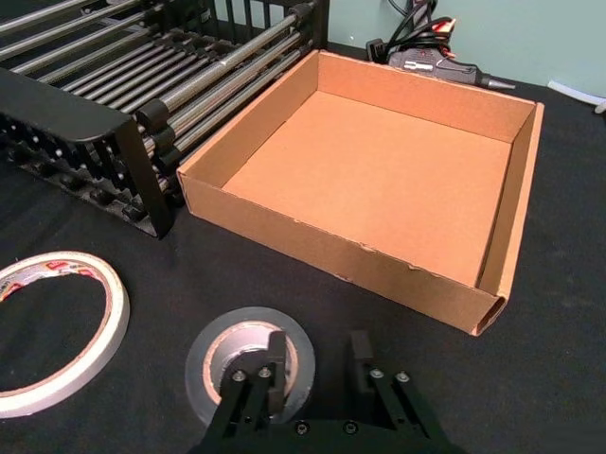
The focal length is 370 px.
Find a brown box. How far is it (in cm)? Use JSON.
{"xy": [353, 260], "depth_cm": 21.0}
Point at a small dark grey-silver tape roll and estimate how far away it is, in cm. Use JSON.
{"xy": [200, 370], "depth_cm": 18.1}
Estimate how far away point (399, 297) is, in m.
0.214
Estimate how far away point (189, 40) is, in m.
0.422
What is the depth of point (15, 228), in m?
0.258
